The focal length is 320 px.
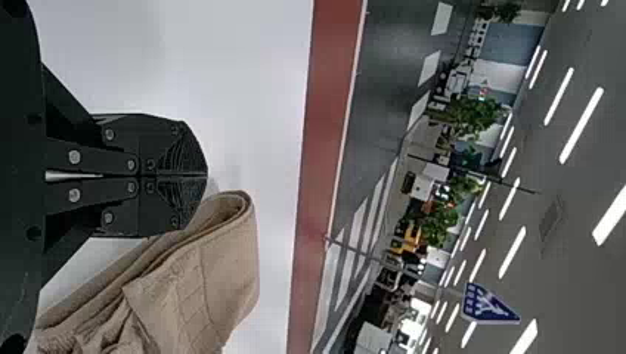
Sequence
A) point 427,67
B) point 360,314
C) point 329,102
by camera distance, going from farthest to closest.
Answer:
point 360,314, point 427,67, point 329,102

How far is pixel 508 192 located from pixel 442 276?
611.4 centimetres

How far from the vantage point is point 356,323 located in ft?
27.344

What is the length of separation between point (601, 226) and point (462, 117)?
5395mm

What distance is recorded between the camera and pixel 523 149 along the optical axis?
8524 mm

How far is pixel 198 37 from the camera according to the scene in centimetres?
27.2

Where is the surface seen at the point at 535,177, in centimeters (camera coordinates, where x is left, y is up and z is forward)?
(-463.2, -4.3, 661.5)

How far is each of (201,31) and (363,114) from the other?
3509 millimetres

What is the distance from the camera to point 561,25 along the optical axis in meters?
9.073

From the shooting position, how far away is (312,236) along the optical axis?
3373 millimetres

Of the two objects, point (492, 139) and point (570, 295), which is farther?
point (492, 139)

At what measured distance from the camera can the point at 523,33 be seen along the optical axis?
12.190 m

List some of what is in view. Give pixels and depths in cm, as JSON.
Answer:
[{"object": "red floor strip", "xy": [325, 111], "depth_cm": 267.1}, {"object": "white table", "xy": [170, 56], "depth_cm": 25.5}]

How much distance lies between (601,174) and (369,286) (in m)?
6.121

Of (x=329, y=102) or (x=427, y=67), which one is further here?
(x=427, y=67)

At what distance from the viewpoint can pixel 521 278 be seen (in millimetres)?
5307

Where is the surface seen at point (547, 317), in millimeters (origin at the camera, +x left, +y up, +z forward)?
(-2934, -1788, 3971)

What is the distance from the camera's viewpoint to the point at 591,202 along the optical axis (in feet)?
12.685
